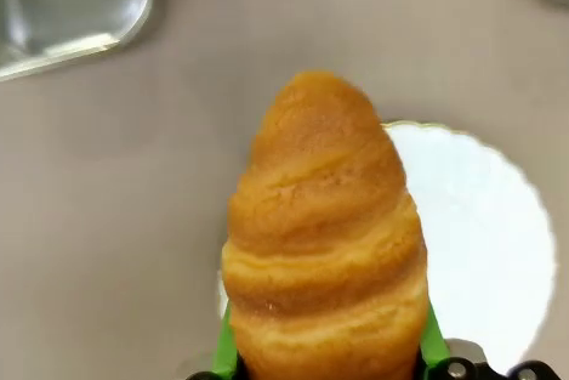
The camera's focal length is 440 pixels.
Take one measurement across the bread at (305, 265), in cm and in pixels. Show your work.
Physical size ~ 5.4 cm
Edges: (222, 268), (426, 263)
Size in the image = sqrt((426 - 222)**2 + (268 - 263)**2) = 204 px
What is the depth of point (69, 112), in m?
0.250
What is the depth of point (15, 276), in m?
0.281
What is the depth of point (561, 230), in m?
0.278
